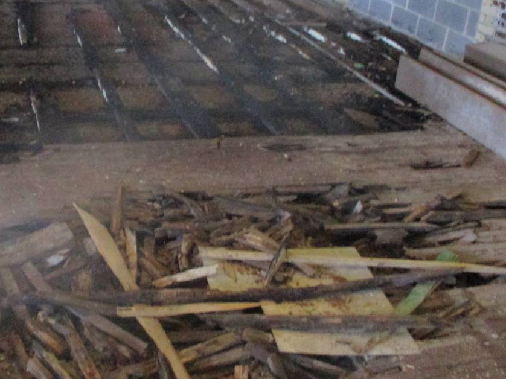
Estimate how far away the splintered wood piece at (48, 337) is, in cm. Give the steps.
Opposite edges: (24, 319), (66, 352)
Physical span ≈ 18.5 cm
Span in the image = √((66 - 24)² + (352 - 319)²) = 53 px
Focal length ≈ 720 px
Depth = focal length · physical span / span in the image = 720 · 18.5 / 53 = 251.3 cm
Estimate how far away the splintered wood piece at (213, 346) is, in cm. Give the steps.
Opposite edges: (181, 359), (239, 336)
Physical span ≈ 21.7 cm
Span in the image = √((239 - 181)² + (359 - 336)²) = 62 px
Depth = focal length · physical span / span in the image = 720 · 21.7 / 62 = 252.0 cm
